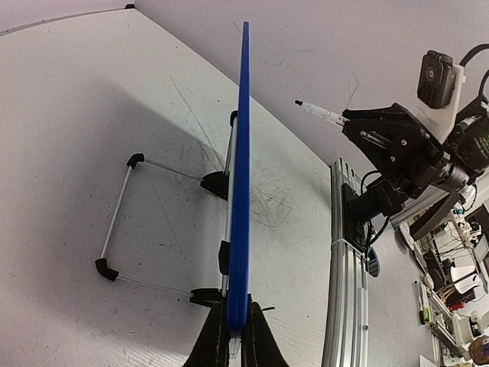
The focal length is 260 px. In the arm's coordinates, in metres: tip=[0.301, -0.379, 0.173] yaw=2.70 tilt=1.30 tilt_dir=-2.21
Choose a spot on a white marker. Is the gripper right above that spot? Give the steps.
White marker: at (322, 112)
Spot straight below the gripper: (132, 343)
Offset right in the picture ≈ 0.071 m
Offset up in the picture ≈ 0.175 m
Picture right, in the arm's axes = (cos(yaw), sin(yaw)) = (cos(2.70), sin(2.70)) = (-0.904, 0.427)
Picture up, in the arm's axes = (-sin(yaw), cos(yaw)) = (-0.427, -0.904)
Move = offset right · picture right + offset up · picture up = 0.071 · (-0.904, 0.427) + 0.175 · (-0.427, -0.904) = (-0.139, -0.128) m
New position = tip + move = (0.301, -0.379) + (-0.139, -0.128) = (0.162, -0.507) m
Distance to move = √((-0.139)² + (-0.128)²) = 0.189 m
Lined up (within 0.02 m)? 0.189 ≥ 0.02, so no
